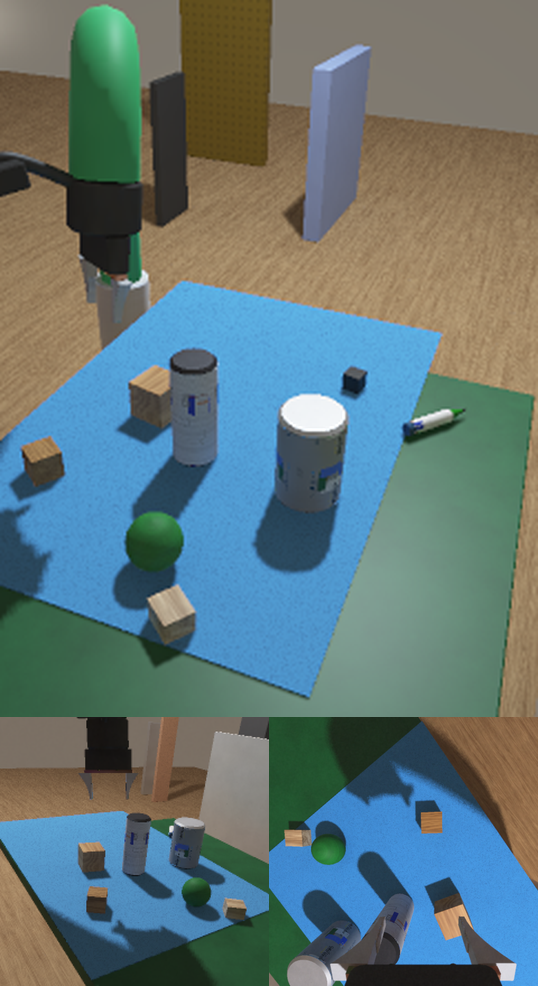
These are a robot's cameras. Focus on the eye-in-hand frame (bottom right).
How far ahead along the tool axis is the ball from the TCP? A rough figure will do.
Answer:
153 mm.
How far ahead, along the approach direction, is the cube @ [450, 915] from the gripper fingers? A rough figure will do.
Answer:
119 mm.
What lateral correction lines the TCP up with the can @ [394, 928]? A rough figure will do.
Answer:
Left by 35 mm.
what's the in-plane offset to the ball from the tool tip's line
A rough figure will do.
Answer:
Left by 156 mm, up by 20 mm.
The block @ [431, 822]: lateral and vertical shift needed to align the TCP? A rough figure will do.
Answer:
Right by 17 mm, up by 64 mm.
